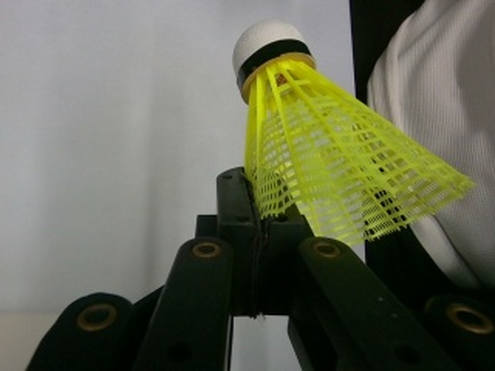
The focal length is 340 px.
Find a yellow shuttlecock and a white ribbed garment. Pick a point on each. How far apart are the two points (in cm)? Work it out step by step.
Yellow shuttlecock: pixel (334, 163), depth ≈ 8.8 cm
White ribbed garment: pixel (455, 87), depth ≈ 29.8 cm
Gap in the image plane ≈ 20.2 cm
Depth gap = 29.8 - 8.8 = 21.0 cm
Straight-line distance = √(gap in the image plane² + depth gap²) = √(20.2² + 21.0²) = 29.1 cm
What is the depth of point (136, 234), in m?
0.278
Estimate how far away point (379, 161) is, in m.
0.086
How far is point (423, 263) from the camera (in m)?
0.324
